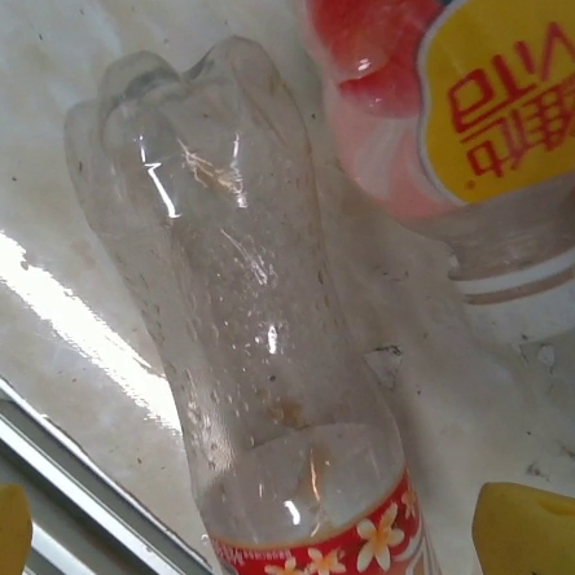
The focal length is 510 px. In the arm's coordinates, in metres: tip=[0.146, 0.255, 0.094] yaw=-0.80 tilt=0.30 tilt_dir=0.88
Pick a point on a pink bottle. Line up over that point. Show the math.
Pink bottle: at (482, 105)
Going straight down, the gripper lands at: (258, 380)
Error right in the image ≈ 0.046 m
Error up in the image ≈ 0.076 m
Image right, in the arm's axes = (cos(yaw), sin(yaw)) = (cos(-0.80), sin(-0.80)) = (0.697, -0.717)
Image up, in the arm's axes = (-sin(yaw), cos(yaw)) = (0.717, 0.697)
Move = error right × image right + error up × image up = 0.046 × (0.697, -0.717) + 0.076 × (0.717, 0.697) = (0.087, 0.020) m
Target = tip + move = (0.146, 0.255) + (0.087, 0.020) = (0.233, 0.275) m
Length of the move = √(0.087² + 0.020²) = 0.089 m
Lined up to begin with (within 0.02 m)? 0.089 ≥ 0.02, so no
